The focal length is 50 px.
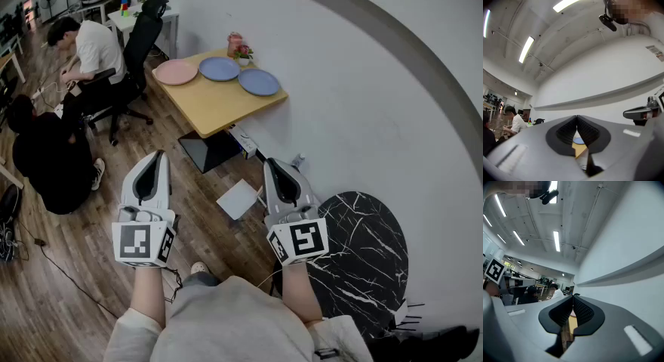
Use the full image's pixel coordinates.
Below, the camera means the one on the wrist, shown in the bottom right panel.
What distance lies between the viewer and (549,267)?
11.441 ft

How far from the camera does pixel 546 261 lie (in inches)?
139.14

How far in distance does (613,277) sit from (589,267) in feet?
3.11

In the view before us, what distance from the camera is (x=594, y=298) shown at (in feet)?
3.80

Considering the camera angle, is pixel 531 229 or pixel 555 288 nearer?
pixel 555 288

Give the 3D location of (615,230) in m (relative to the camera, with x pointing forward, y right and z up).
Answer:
(0.636, 0.751, 0.727)

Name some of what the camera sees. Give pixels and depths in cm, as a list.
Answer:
- pink plate (572, 313): 80.3 cm

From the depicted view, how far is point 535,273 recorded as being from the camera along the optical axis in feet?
16.63

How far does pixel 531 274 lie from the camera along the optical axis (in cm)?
495.2

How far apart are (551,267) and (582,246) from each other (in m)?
2.44

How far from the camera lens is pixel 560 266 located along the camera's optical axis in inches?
144.11

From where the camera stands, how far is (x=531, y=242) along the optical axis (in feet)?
10.39

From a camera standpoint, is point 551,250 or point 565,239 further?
point 551,250

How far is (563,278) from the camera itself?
543.6cm

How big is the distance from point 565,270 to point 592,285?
8.023 feet

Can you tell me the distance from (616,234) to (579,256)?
8.487ft

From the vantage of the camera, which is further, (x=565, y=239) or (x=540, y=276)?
(x=540, y=276)

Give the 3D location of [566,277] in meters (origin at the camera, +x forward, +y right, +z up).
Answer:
(5.507, -0.761, -0.651)
